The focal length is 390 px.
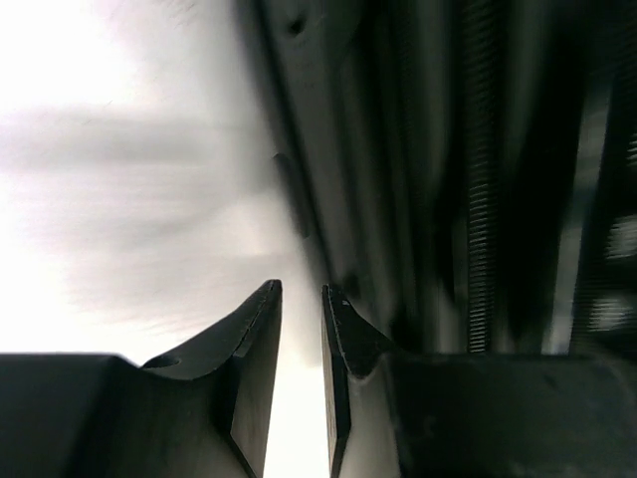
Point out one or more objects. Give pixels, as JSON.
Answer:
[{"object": "blurred shell", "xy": [448, 199]}]

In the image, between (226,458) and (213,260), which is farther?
(213,260)

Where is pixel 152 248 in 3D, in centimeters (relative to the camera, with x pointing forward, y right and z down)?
(16.3, -6.8, 0.1)

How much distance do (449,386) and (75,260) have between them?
15.4 cm

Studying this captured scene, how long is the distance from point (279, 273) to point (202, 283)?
0.140 ft

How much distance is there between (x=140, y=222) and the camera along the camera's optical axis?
15.7 centimetres

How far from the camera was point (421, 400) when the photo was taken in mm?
34

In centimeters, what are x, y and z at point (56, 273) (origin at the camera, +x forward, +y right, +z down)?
(14.5, -9.7, 1.1)

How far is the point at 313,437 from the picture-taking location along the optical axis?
0.917 feet

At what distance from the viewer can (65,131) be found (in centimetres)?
13.2

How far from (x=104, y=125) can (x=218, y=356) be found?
105 mm

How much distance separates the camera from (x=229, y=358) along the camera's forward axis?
0.078 m

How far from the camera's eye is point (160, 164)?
15.4 cm

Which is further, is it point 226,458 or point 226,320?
point 226,320

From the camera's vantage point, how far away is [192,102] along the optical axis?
153mm

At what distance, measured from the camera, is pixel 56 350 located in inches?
6.06

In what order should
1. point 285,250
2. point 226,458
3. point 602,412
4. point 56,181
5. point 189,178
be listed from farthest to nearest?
point 285,250 → point 189,178 → point 56,181 → point 226,458 → point 602,412

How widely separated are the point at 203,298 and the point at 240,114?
87 mm
